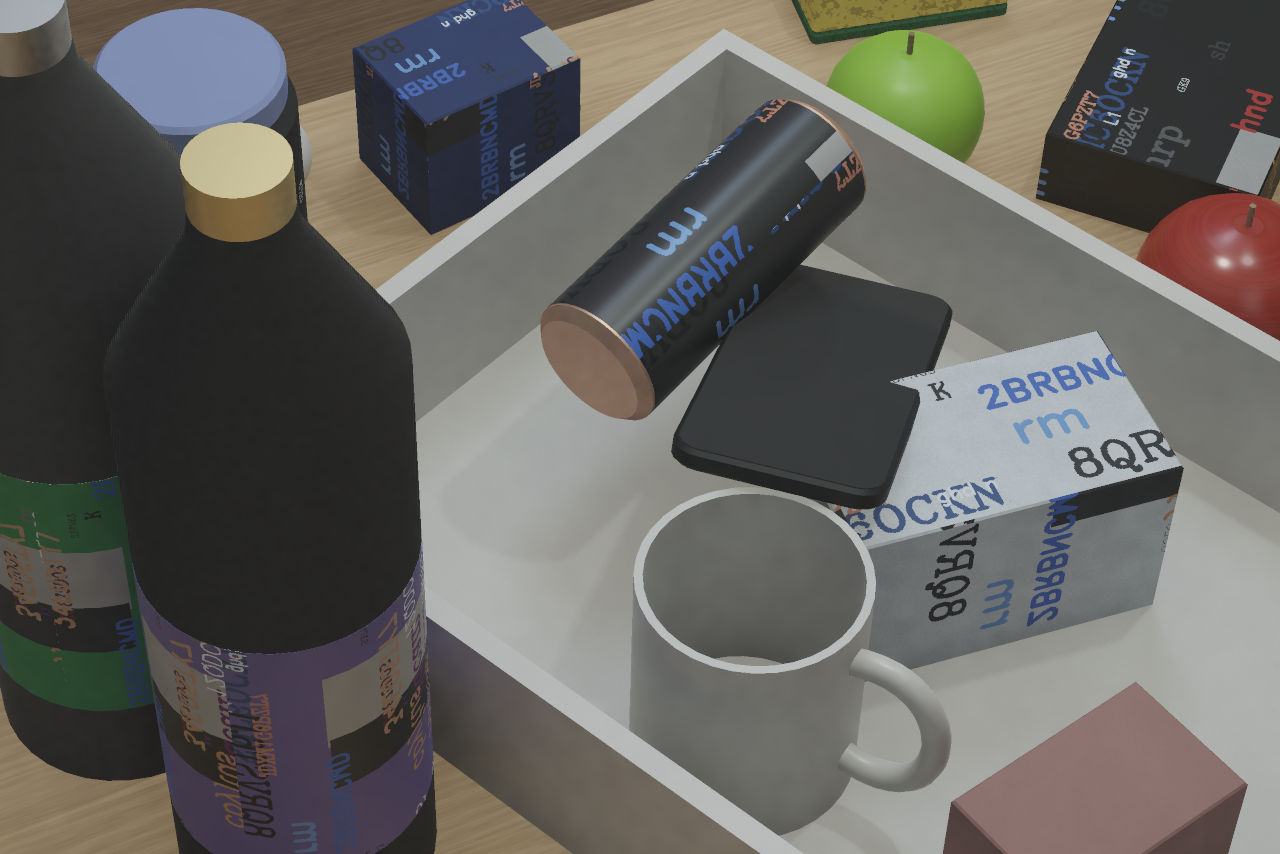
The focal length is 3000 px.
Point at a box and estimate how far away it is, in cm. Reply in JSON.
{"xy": [464, 106], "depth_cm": 119.3}
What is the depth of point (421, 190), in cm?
121.8
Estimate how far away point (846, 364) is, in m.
1.08
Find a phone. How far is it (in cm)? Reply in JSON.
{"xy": [816, 389], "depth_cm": 105.8}
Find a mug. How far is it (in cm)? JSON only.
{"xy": [767, 611], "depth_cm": 105.6}
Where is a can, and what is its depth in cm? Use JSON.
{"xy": [703, 259], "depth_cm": 107.5}
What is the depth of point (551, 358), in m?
1.09
